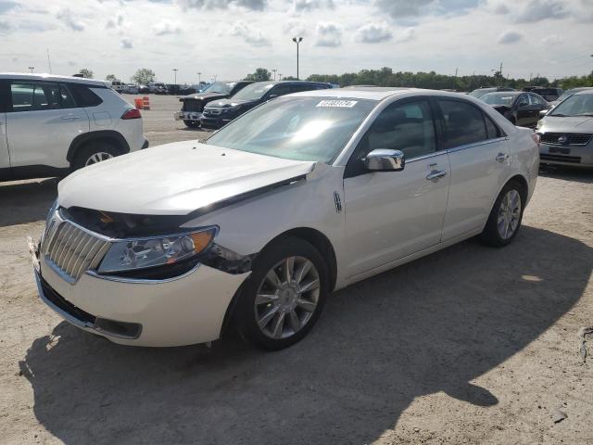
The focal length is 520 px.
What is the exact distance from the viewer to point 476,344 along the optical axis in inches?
141

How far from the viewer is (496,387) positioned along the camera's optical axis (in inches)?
121

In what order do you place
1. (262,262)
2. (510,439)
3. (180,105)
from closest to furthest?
(510,439) < (262,262) < (180,105)

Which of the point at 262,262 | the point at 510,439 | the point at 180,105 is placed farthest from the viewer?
the point at 180,105

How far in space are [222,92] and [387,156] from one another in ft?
55.7

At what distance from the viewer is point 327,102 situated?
438cm

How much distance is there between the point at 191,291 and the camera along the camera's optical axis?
286 cm

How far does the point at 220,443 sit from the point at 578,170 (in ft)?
34.5

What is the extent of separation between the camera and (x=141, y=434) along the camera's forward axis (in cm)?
264

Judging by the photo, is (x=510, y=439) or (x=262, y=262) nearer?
(x=510, y=439)

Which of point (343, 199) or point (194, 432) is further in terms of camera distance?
point (343, 199)

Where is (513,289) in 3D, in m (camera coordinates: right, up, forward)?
(1.88, -0.58, 4.52)

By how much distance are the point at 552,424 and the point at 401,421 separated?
797 millimetres

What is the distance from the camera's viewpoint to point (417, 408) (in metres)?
2.87

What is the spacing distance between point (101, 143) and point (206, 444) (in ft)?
21.1

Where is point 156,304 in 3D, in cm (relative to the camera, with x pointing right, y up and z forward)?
(-75, -44, 281)

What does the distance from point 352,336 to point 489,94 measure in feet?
49.5

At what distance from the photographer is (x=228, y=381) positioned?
10.2 feet

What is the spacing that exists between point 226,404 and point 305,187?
1.41 m

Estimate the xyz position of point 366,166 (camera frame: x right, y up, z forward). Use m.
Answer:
(0.49, 0.39, 3.68)

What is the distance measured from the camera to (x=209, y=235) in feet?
9.55

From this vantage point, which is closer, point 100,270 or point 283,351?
point 100,270

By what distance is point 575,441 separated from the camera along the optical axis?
263 centimetres
